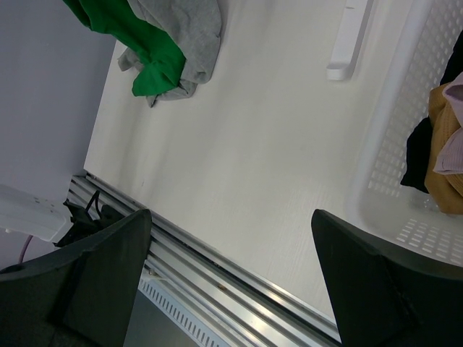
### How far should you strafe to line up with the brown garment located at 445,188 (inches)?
For the brown garment located at 445,188: 8.2in right.

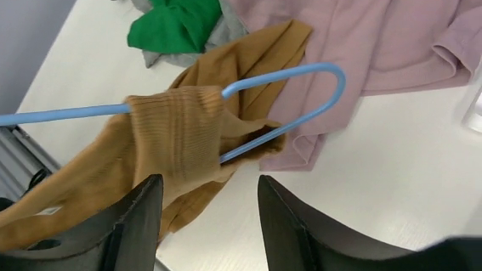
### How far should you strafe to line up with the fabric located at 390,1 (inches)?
For the fabric located at 390,1: 7.7in right.

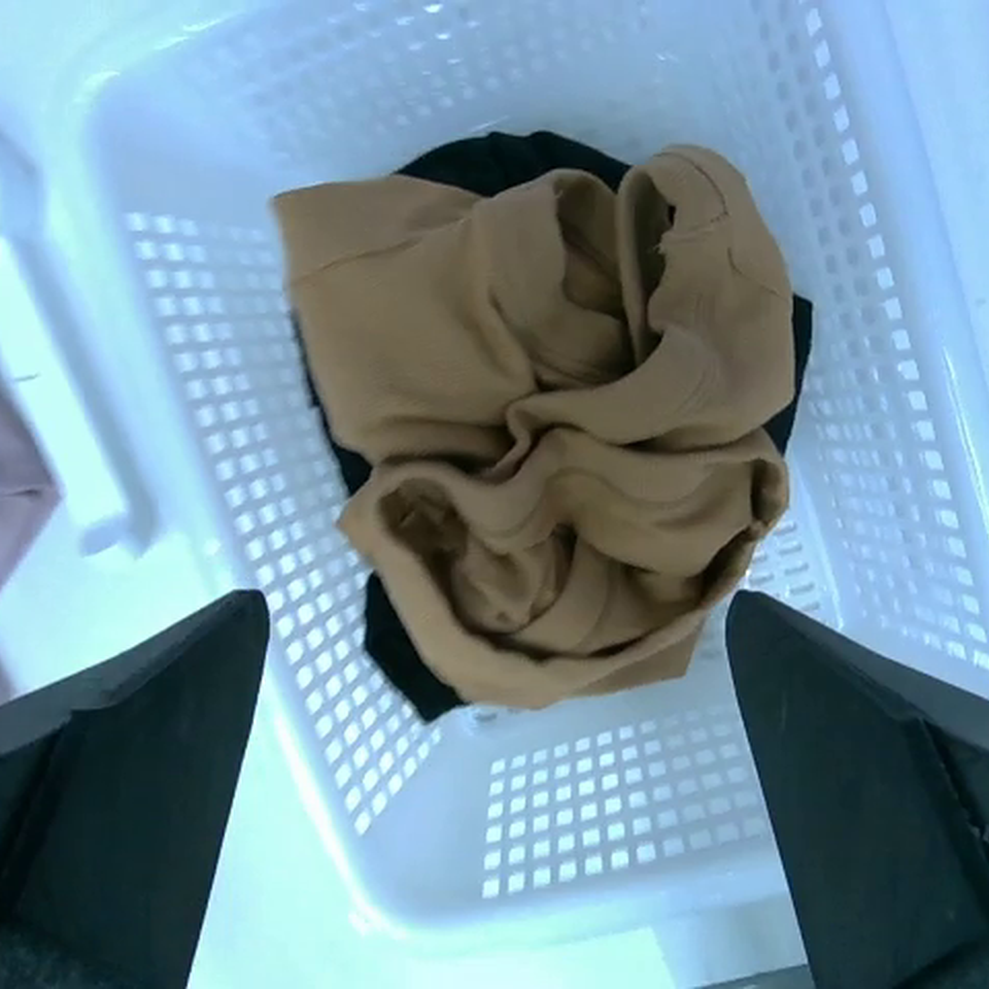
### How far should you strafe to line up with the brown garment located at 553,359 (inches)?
For the brown garment located at 553,359: 0.7in right.

